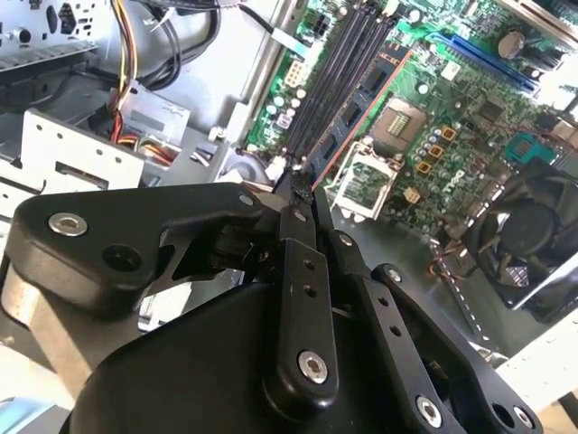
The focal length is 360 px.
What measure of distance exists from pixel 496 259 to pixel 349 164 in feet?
0.487

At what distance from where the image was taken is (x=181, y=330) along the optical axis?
6.7 cm

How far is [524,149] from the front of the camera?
12.42 inches

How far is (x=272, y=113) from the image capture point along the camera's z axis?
1.032ft

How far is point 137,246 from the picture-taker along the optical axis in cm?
7.4

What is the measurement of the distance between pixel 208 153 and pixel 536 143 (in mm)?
290

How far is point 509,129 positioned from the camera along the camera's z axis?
1.067 ft

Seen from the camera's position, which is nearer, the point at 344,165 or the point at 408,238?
the point at 344,165

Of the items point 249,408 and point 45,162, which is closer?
point 249,408

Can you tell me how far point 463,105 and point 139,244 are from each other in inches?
12.65

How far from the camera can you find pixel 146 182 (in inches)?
9.17

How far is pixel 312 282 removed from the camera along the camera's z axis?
8.8 cm

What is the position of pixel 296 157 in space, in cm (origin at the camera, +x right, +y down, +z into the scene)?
(0.8, -5.5, 33.4)

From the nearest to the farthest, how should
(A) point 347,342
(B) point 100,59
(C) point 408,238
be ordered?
1. (A) point 347,342
2. (B) point 100,59
3. (C) point 408,238

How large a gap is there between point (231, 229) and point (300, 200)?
0.039m

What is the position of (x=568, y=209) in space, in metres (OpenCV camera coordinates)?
(0.193, -0.005, 0.243)

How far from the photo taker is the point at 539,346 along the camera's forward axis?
0.813ft
